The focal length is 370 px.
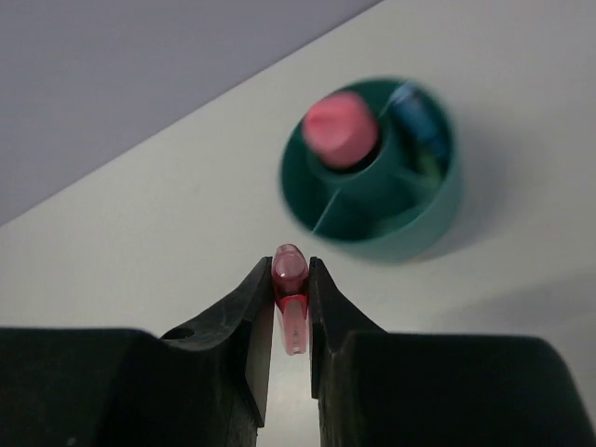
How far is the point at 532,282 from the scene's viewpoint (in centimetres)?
28.9

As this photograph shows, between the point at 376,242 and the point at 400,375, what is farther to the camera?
the point at 376,242

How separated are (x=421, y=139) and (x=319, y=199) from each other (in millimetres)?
112

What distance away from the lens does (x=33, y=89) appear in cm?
48.8

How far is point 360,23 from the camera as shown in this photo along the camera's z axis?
0.467 metres

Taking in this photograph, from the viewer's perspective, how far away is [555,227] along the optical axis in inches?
11.57

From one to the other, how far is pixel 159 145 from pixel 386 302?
44.4 centimetres

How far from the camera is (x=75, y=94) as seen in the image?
1.661 ft

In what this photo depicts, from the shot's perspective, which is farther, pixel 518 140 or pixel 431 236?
pixel 518 140

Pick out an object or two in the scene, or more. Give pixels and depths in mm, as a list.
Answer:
- blue stick (414, 126): 286 mm
- teal organizer (439, 209): 268 mm
- pink tube (342, 130): 235 mm
- pink stick (291, 291): 131 mm

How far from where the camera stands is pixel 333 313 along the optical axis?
0.295ft

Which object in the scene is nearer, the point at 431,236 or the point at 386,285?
the point at 431,236

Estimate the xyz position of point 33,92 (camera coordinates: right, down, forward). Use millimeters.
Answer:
(-371, -174, 491)

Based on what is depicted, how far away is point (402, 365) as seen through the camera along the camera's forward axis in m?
0.032

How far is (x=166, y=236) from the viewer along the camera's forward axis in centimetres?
50.8

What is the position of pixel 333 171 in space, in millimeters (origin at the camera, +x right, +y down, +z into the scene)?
(20, -36, 270)

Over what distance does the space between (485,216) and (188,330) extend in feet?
1.005

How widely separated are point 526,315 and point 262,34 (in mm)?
438
